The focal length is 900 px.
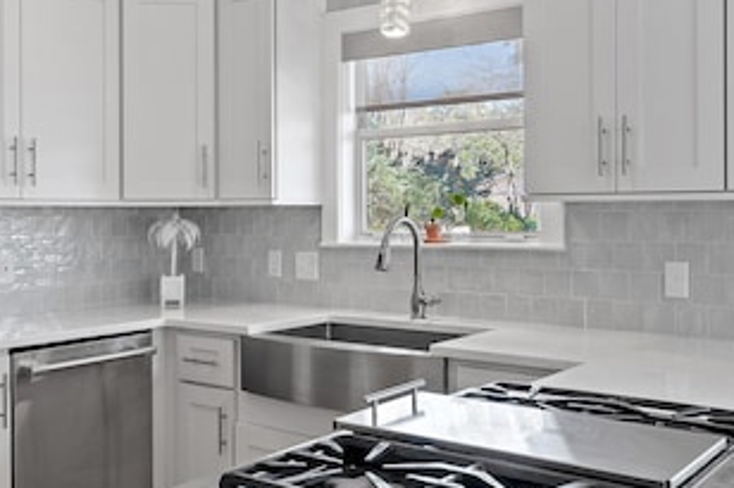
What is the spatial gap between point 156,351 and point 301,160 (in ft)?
3.26

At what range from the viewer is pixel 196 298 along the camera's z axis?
13.8ft

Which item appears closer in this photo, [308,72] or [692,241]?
[692,241]

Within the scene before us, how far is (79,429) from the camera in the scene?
10.2 ft

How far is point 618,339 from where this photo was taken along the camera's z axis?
9.44 feet

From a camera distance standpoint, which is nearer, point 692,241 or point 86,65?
point 692,241

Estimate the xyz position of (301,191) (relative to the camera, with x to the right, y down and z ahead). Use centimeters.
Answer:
(-28, -22, 376)

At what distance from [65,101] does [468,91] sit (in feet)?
5.16

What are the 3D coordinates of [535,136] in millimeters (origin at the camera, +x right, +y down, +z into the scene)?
(527, -339, 2852)

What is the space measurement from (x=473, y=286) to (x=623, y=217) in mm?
636

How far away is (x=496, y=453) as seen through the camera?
130 centimetres

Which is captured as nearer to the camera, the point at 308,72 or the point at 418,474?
the point at 418,474

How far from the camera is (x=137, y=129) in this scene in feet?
12.1

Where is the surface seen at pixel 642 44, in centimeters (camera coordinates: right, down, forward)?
(80, -58, 264)

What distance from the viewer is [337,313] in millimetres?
3664

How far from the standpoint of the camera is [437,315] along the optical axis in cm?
350

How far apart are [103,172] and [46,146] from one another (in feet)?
0.94

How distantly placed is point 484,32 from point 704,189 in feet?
3.87

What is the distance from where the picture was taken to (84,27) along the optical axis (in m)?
3.51

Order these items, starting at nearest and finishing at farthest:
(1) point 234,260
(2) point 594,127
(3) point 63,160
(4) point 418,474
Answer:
(4) point 418,474
(2) point 594,127
(3) point 63,160
(1) point 234,260

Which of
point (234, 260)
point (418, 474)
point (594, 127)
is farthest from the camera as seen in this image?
point (234, 260)

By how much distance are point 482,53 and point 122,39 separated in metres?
1.47

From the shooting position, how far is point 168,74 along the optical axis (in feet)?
12.2
